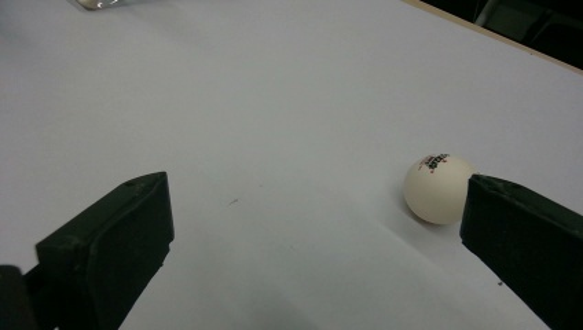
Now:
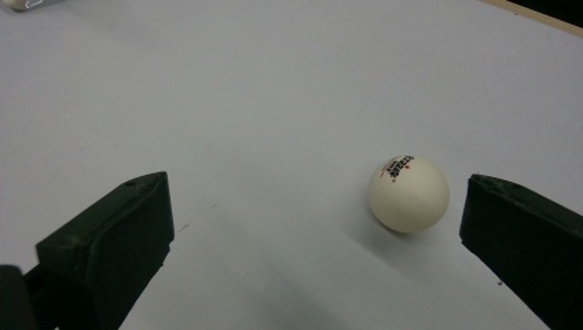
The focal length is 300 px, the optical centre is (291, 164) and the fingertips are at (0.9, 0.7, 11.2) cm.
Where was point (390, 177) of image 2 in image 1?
[428, 169]
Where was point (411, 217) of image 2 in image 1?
[446, 207]
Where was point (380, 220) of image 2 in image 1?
[413, 211]
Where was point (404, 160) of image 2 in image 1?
[441, 156]
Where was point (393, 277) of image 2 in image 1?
[424, 263]
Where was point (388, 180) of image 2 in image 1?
[426, 172]
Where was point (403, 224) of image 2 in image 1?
[437, 215]
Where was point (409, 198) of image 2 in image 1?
[444, 190]
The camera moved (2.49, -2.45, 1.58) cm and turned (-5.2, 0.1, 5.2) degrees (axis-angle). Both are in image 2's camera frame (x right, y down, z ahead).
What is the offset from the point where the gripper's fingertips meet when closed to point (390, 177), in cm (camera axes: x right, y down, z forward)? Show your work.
In image 1: (428, 169)
Lens distortion: small
Without the rotation = (428, 169) rotated by (5.2, -0.1, -5.2) degrees = (427, 129)
Parallax in y = 129 - 177 = -48 px
Pixels from centre = 129 - 164 = -35 px
Depth = (focal length * move down - pixels from centre * move ahead) / parallax = (300 * (-2.45) - (-35) * 1.58) / (-48) = (-735 - (-55.3)) / (-48) = -679.7 / (-48) = 14.2 cm
Right of the camera = (x - centre x) * depth / focal length = (390 - 291) * 14.2 / 300 = 4.7 cm
Down from the camera = (y - centre y) * depth / focal length = (177 - 164) * 14.2 / 300 = 0.6 cm
Offset = (right, down, depth) - fingertips = (4.7, 0.6, 14.2) - (0.9, 0.7, 11.2) = (3.8, -0.1, 3.0) cm
Is that point where the fingertips would close? no
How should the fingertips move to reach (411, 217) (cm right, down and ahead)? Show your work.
In image 1: (446, 207)
Lens distortion: small
Without the rotation = (446, 207) rotated by (5.2, -0.1, -5.2) degrees = (446, 165)
Parallax in y = 165 - 217 = -52 px
Pixels from centre = 165 - 164 = 1 px
Depth = (focal length * move down - pixels from centre * move ahead) / parallax = (300 * (-2.45) - 1 * 1.58) / (-52) = (-735 - 1.58) / (-52) = -736.58 / (-52) = 14.2 cm
Right of the camera = (x - centre x) * depth / focal length = (411 - 291) * 14.2 / 300 = 5.7 cm
Down from the camera = (y - centre y) * depth / focal length = (217 - 164) * 14.2 / 300 = 2.5 cm
Offset = (right, down, depth) - fingertips = (5.7, 2.5, 14.2) - (0.9, 0.7, 11.2) = (4.8, 1.8, 3.0) cm
Is that point where the fingertips would close? no
